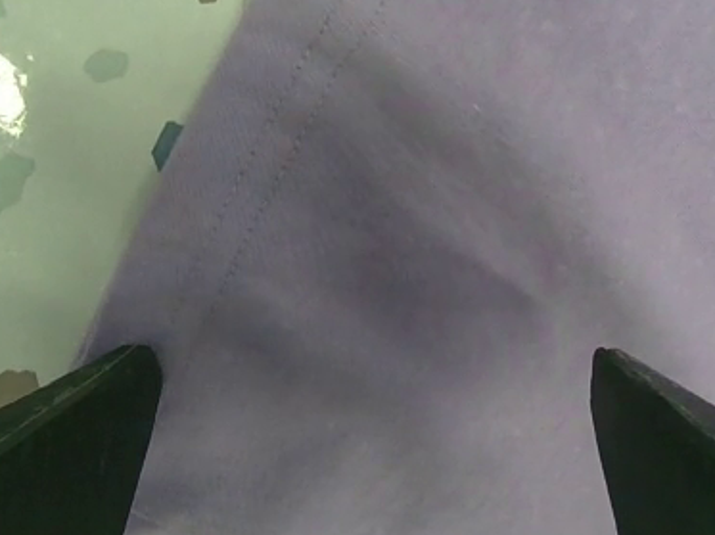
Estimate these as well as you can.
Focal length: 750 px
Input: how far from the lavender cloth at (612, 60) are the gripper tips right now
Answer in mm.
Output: about 78 millimeters
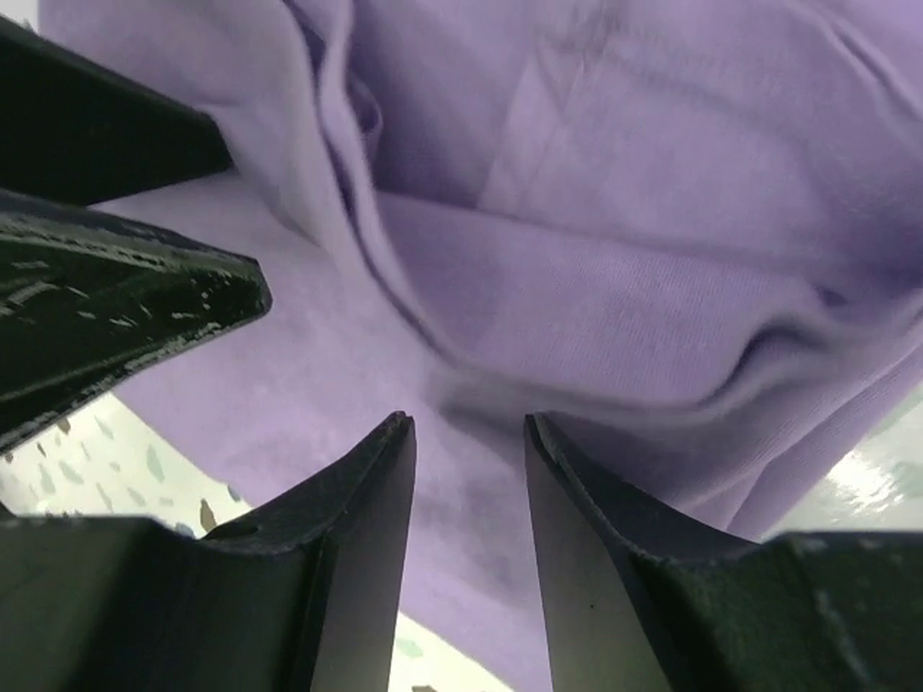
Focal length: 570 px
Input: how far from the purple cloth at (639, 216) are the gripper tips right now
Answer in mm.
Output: about 66 millimeters
